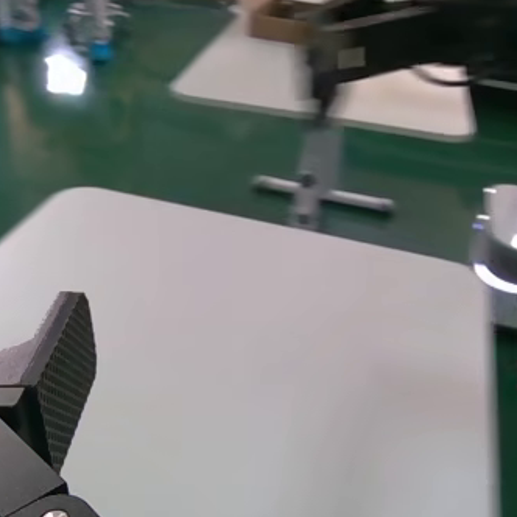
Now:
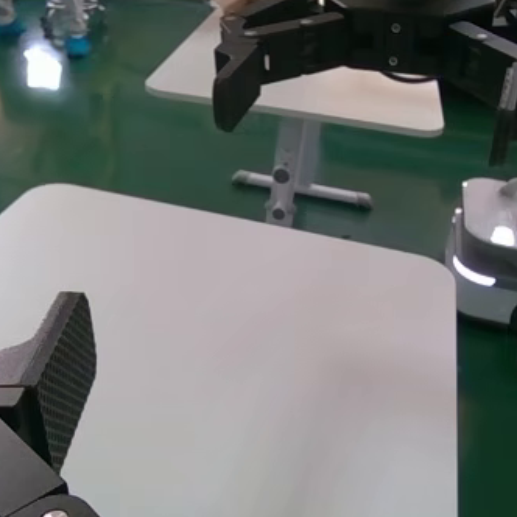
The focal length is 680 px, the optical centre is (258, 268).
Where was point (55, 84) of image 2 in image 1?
[78, 90]
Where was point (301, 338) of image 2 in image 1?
[331, 344]
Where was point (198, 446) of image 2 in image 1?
[229, 452]
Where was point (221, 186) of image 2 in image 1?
[243, 191]
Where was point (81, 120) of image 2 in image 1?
[103, 125]
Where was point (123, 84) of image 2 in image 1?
[144, 90]
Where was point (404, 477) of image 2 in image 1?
[439, 486]
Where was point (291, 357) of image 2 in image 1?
[322, 363]
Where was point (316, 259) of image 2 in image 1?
[345, 264]
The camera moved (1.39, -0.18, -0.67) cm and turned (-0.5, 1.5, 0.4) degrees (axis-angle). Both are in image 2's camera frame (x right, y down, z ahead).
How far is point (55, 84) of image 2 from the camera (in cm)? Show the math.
In image 1: (78, 90)
Lens distortion: small
With the camera's turn undone = (78, 90) rotated by (0.5, -1.5, -0.4) degrees = (57, 84)
Disparity in x = 57 - 55 = 2 px, too small to triangulate
Depth by eye: about 336.3 cm
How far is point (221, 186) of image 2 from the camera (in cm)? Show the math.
In image 1: (243, 191)
Lens distortion: small
With the camera's turn undone = (243, 191) rotated by (0.5, -1.5, -0.4) degrees = (225, 185)
Disparity in x = 225 - 221 = 4 px, too small to triangulate
Depth by eye: about 259.5 cm
